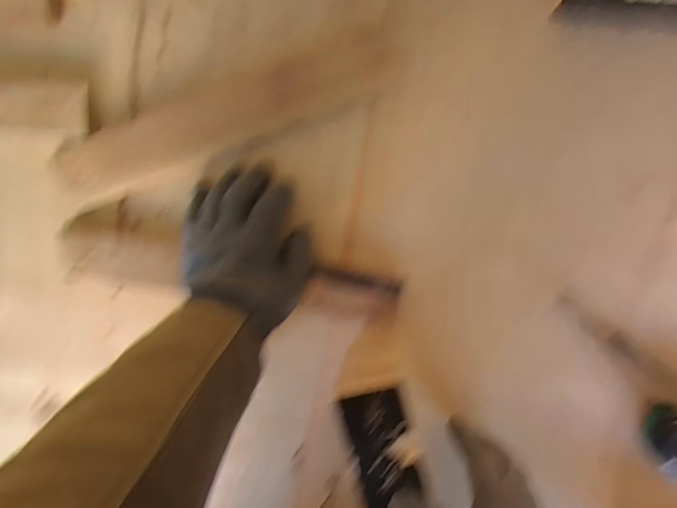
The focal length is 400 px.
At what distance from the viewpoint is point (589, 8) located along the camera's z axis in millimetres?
331

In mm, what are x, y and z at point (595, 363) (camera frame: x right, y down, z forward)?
(245, 104, 371)

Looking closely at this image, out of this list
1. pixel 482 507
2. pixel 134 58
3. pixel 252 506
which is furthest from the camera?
pixel 252 506

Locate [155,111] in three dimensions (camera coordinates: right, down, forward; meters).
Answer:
(-0.179, -0.141, 0.401)

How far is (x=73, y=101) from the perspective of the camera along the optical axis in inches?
15.47

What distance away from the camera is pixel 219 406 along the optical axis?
0.988ft

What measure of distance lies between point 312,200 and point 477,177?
16.2 centimetres

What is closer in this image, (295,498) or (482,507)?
(482,507)

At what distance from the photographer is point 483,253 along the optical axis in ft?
1.284

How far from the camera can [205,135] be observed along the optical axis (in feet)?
1.292

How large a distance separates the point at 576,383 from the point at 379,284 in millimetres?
208

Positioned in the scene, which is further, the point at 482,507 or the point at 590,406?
the point at 590,406

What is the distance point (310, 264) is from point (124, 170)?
0.214 m

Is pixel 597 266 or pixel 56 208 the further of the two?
pixel 56 208

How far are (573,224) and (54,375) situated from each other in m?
0.574

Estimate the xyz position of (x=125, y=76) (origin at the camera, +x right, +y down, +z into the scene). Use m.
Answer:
(-0.207, -0.173, 0.398)

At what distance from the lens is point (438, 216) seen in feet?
1.267

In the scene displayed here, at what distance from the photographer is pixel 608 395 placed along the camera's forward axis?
37.2cm

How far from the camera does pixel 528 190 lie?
38.0 cm

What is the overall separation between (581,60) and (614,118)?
0.060 metres

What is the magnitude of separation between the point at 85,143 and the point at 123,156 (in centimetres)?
3.5

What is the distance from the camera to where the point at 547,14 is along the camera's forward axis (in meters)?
0.341

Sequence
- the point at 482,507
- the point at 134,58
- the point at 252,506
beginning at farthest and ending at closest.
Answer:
the point at 252,506
the point at 134,58
the point at 482,507
